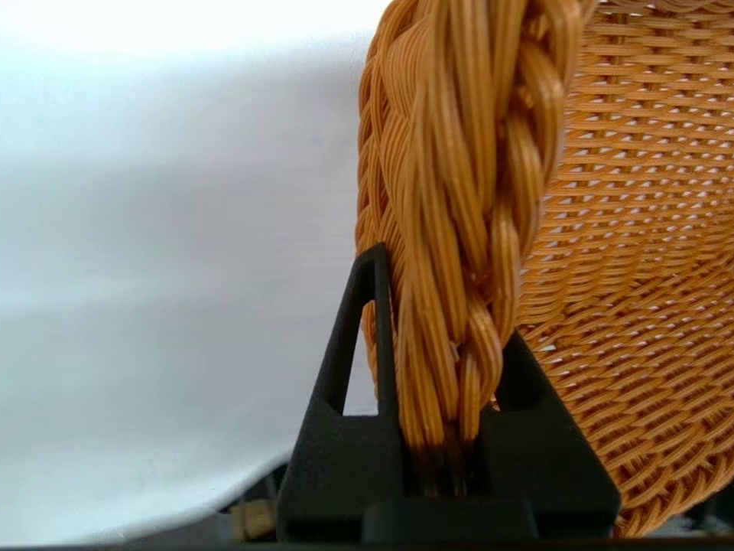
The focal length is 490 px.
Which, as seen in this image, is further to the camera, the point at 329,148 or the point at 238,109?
the point at 329,148

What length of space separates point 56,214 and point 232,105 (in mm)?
80

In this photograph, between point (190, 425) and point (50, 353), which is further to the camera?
point (190, 425)

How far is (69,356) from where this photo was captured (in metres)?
0.21

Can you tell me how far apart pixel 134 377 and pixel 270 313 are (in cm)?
6.6

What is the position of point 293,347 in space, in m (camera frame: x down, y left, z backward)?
(0.037, 0.037, -0.253)

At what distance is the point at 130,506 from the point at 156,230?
0.444ft

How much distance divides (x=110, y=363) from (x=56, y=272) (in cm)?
4.5

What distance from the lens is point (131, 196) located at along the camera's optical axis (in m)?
0.20

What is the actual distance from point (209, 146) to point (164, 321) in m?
0.08

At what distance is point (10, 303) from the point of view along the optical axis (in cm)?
19.3

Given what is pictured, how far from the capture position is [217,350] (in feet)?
0.77

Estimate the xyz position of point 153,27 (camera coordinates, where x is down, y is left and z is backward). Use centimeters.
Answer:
(-9.3, 8.1, -18.9)

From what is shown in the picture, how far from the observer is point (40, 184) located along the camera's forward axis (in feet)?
0.61

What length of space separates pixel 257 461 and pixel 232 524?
0.118ft

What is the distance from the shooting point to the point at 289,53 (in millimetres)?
212

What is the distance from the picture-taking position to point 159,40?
191mm

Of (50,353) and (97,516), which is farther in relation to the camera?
(97,516)

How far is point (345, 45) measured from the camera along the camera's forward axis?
0.22 meters

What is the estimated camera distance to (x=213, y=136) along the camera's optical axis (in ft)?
0.68

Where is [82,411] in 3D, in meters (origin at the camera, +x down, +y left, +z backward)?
(0.059, 0.123, -0.216)
